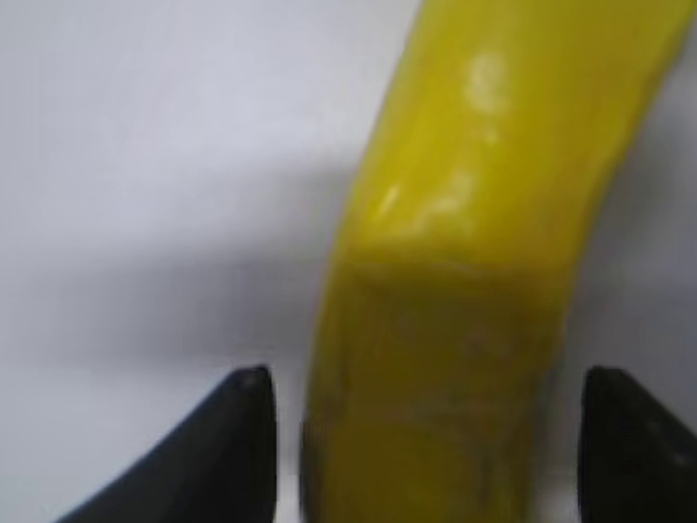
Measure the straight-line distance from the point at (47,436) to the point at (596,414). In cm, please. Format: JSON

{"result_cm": 10.6}

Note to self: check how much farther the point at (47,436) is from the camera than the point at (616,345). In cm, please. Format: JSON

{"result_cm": 2.3}

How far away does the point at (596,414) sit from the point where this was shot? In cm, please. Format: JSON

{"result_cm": 10.8}

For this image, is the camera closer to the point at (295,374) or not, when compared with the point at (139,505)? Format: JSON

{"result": false}

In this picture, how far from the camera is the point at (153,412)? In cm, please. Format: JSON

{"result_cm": 15.9}

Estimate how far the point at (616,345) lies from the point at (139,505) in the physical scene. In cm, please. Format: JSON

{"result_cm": 8.7}

